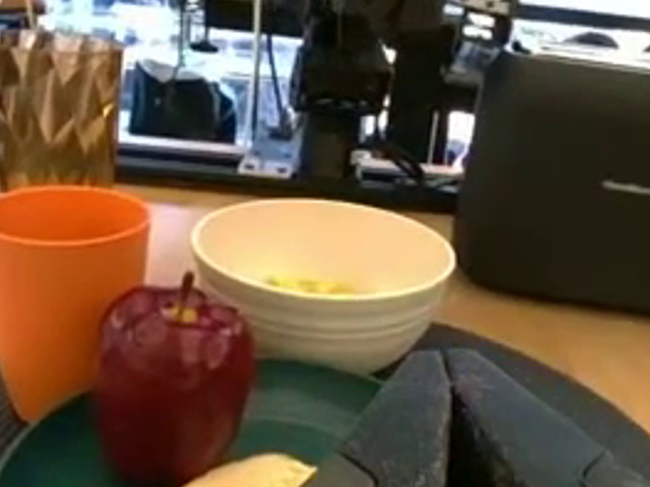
I'm trying to figure out if pixel column 273, row 448 or pixel column 599, row 8 is closer to the camera. Which? Tell me briefly.
=> Looks like pixel column 273, row 448.
I'd like the distance from the camera to pixel column 63, row 112. Answer in a sentence.
=> I'd estimate 54.1 cm.
In this picture, how far from the camera is pixel column 92, row 8? Answer in a sentence.
=> The camera is 334.7 cm from pixel column 92, row 8.
Can you tell how far pixel column 552, row 236 is from the camera? Answer in a sentence.
=> It's 56.5 cm away.
I'd like the distance from the camera to pixel column 166, row 275. Tell me briefly.
=> Around 57.1 cm.
Depth reading at pixel column 55, row 253? Tell me briefly.
=> Depth: 33.7 cm.
